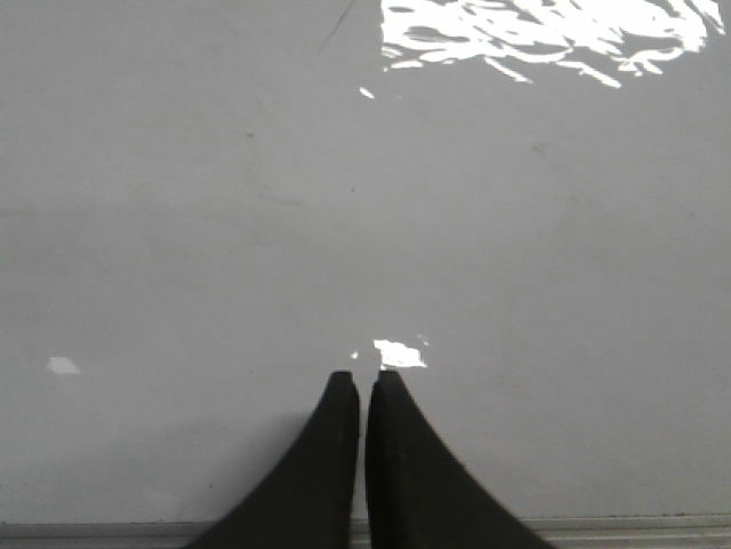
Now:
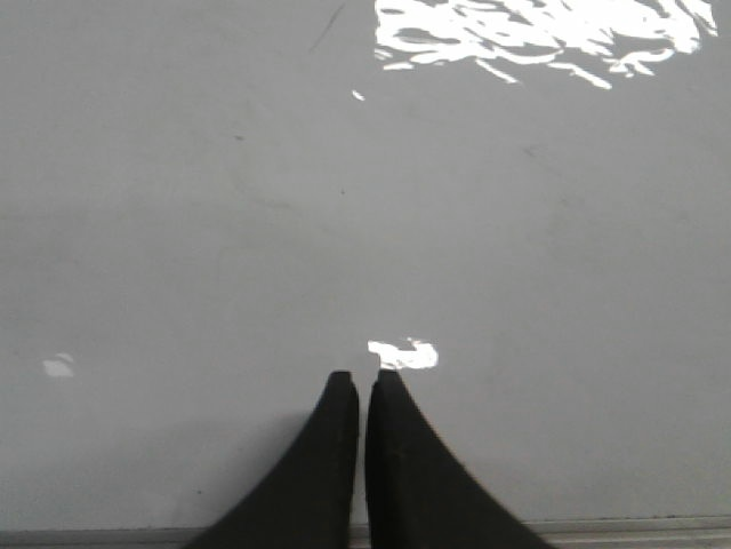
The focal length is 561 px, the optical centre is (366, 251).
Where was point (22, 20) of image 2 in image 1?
[33, 17]
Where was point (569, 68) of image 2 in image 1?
[578, 66]
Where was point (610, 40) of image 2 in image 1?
[619, 39]
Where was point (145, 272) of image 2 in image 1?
[156, 269]
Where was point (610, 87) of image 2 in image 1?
[619, 86]
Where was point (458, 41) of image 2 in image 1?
[467, 40]
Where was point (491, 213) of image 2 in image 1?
[500, 211]
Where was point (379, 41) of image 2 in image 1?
[388, 39]
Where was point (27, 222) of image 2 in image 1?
[39, 218]
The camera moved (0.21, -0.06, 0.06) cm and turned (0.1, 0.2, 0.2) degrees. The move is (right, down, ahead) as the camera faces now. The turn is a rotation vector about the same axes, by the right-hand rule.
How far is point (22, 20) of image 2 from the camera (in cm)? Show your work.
Match in image 1: (33, 17)
Lens distortion: small
Without the rotation = (33, 17) rotated by (-0.1, -0.2, -0.2) degrees = (30, 19)
Shift in x = 30 - 22 = 8 px, too small to triangulate
Depth by eye: about 15.2 cm
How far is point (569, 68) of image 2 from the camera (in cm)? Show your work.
Match in image 1: (578, 66)
Lens distortion: small
Without the rotation = (578, 66) rotated by (-0.1, -0.2, -0.2) degrees = (575, 67)
Shift in x = 575 - 569 = 6 px, too small to triangulate
Depth by eye: about 15.9 cm
